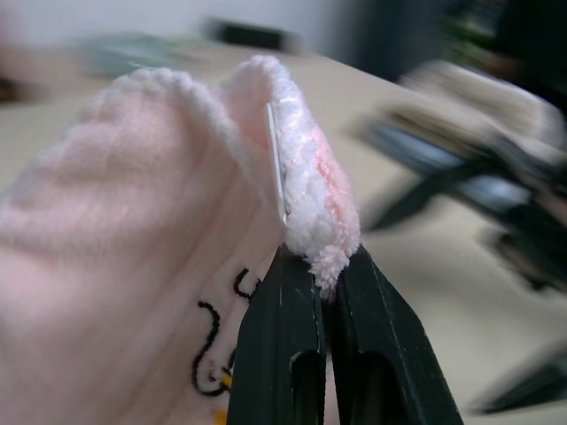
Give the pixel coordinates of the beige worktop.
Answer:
(424,291)

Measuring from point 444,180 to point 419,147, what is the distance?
269 mm

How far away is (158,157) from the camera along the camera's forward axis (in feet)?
0.407

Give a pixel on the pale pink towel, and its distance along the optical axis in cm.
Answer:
(133, 222), 12.6 cm

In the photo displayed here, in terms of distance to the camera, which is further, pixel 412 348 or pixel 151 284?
pixel 151 284

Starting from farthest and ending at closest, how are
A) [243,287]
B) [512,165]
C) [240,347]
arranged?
[512,165] → [243,287] → [240,347]

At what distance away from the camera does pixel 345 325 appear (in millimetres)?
64

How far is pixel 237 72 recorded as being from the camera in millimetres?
110

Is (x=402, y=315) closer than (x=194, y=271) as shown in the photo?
Yes

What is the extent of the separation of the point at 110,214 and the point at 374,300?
10.1 cm

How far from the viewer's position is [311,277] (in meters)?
0.068

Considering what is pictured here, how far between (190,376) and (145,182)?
6.9 centimetres

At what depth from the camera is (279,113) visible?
8.9 centimetres

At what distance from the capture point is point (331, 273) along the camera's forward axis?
0.069 m

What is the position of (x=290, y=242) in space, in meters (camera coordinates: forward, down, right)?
(0.072, 0.006, 0.001)

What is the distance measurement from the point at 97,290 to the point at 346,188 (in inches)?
3.93

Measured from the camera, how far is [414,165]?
0.434 metres

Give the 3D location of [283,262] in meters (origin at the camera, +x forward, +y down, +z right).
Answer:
(0.071, 0.010, 0.000)

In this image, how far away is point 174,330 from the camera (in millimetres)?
121
